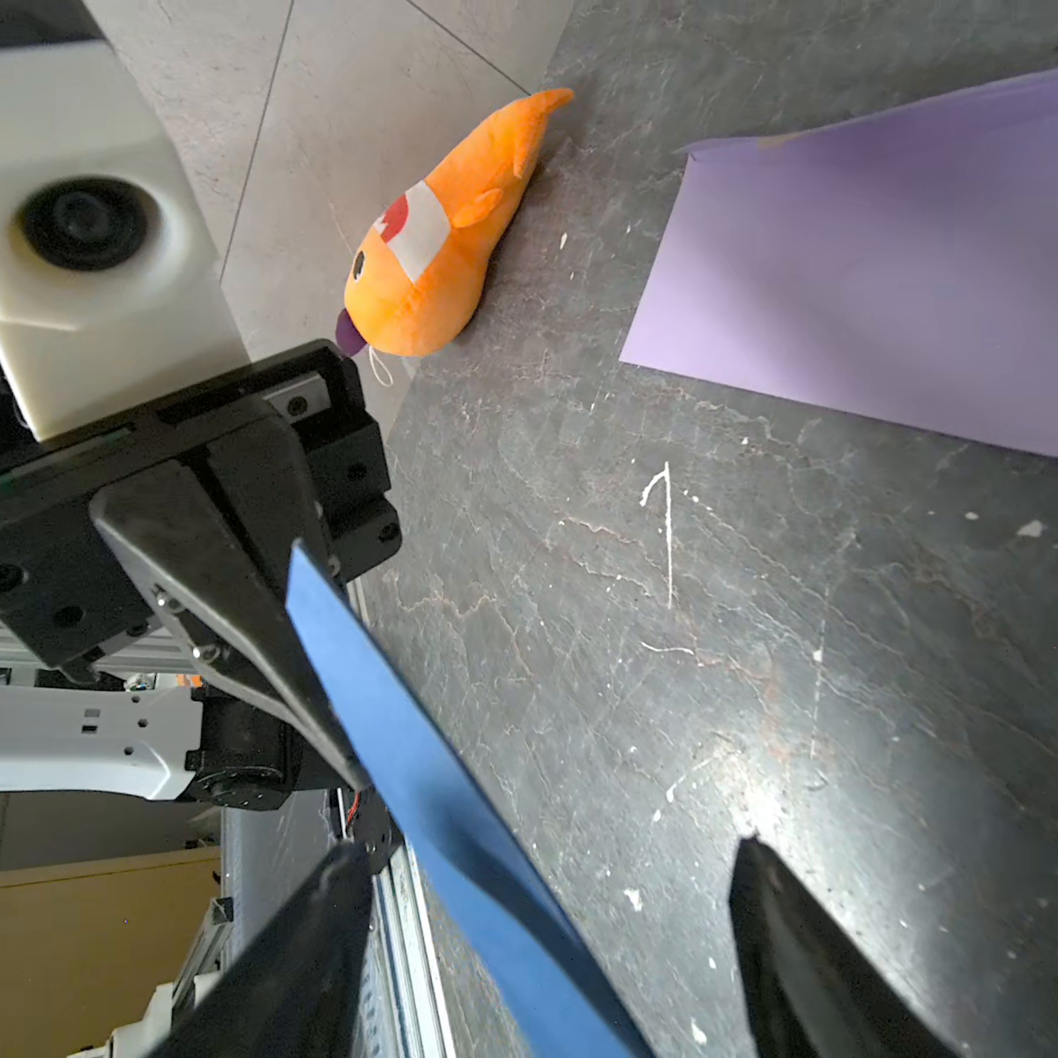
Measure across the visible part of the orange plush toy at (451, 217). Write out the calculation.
True size ≈ 7.8 cm
Endpoints: (402, 195), (500, 239)
Size in the image = √((500 - 402)² + (239 - 195)²) = 107 px
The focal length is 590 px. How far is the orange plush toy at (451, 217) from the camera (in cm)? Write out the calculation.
Distance = focal length × true size / size in the image = 590 × 7.8 / 107 = 43.0 cm
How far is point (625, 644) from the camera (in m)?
0.305
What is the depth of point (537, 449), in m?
0.397
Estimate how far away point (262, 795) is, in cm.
46.7
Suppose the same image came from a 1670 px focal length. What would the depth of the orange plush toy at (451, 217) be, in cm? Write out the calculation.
Distance = focal length × true size / size in the image = 1670 × 7.8 / 107 = 121.7 cm
